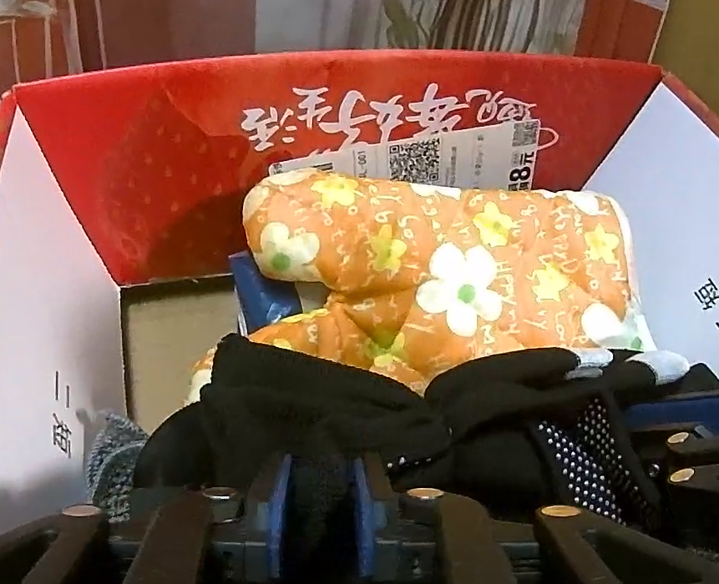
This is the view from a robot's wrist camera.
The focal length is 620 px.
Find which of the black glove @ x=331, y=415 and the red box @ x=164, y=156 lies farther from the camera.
red box
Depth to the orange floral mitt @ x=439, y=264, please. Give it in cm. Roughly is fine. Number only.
22
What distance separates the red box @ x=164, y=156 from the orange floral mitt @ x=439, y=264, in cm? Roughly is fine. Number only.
11
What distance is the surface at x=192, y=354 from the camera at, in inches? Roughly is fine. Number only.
10
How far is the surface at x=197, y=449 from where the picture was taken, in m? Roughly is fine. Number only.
0.14
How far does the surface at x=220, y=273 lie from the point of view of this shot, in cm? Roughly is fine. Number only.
27
